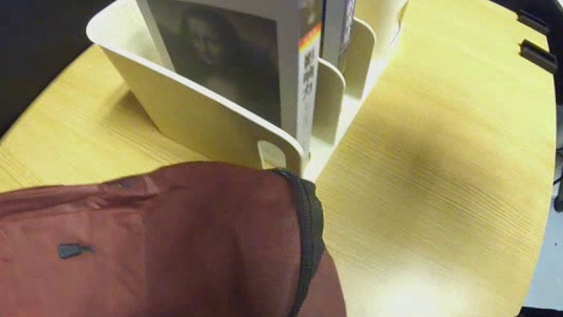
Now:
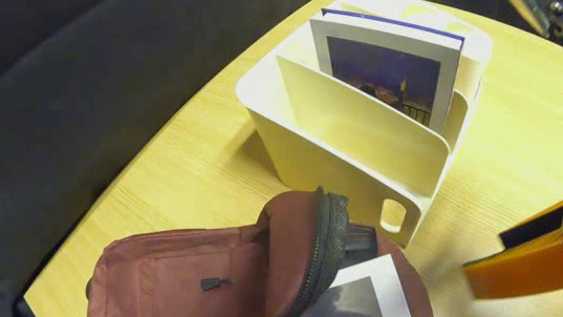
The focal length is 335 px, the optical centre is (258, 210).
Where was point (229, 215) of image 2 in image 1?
[101, 172]
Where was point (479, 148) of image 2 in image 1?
[394, 95]
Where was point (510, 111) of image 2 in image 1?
[433, 59]
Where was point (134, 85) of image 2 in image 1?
[11, 39]
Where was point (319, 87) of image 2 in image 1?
hidden
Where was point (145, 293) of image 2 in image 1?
[4, 261]
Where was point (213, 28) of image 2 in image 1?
out of view
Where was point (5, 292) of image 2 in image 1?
out of view
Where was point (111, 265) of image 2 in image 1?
out of view
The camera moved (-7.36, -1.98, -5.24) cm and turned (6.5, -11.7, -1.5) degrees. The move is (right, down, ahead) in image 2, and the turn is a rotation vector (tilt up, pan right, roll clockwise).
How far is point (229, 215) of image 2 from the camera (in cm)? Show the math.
Match in image 1: (101, 172)
Lens distortion: too large to triangulate
Estimated depth ≈ 48.4 cm
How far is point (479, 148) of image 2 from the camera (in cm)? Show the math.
Match in image 1: (394, 95)
Lens distortion: too large to triangulate
Estimated depth ≈ 43.9 cm
